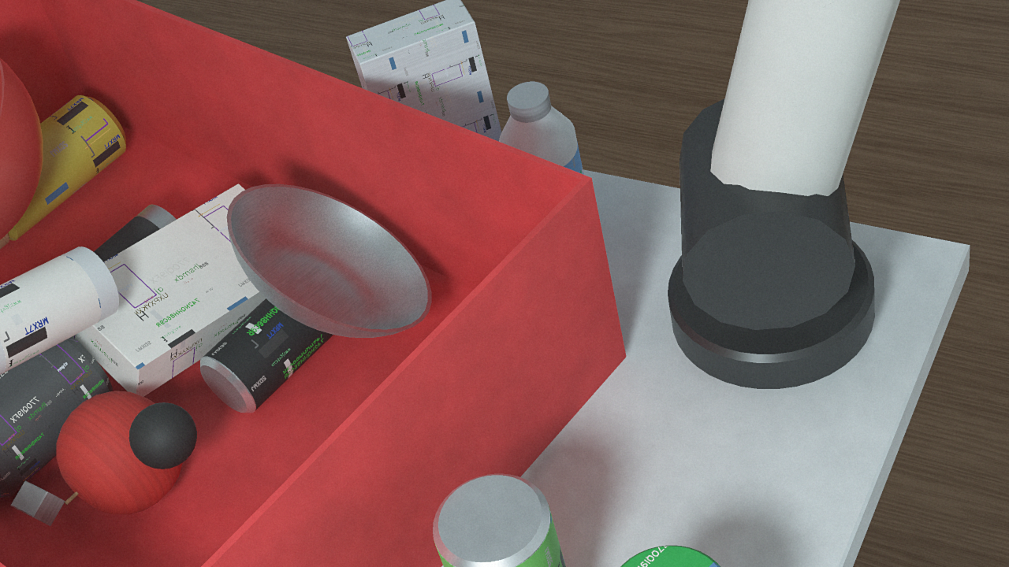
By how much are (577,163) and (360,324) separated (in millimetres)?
200

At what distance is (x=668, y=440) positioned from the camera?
0.991 metres

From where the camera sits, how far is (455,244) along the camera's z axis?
1.091 metres

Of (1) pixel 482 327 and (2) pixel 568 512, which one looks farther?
(2) pixel 568 512

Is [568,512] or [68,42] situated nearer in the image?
[568,512]

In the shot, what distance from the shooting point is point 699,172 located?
0.961m

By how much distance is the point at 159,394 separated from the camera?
3.620 feet

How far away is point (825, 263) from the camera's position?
0.929 metres

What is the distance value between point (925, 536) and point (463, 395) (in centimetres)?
119.3

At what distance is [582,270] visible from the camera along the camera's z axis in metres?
0.960

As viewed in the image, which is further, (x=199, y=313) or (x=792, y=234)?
(x=199, y=313)

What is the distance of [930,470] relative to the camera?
78.38 inches

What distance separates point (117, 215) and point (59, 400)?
261 millimetres

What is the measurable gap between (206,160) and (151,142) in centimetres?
7.3

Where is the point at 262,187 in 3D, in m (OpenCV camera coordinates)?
(-0.171, -0.068, 1.059)

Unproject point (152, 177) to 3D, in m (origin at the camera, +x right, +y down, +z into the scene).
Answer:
(-0.302, -0.091, 1.285)

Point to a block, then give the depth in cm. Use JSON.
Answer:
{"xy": [38, 503], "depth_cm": 97.5}

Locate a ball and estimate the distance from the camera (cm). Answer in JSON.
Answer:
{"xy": [162, 435], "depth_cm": 94.6}

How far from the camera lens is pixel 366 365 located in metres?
1.085
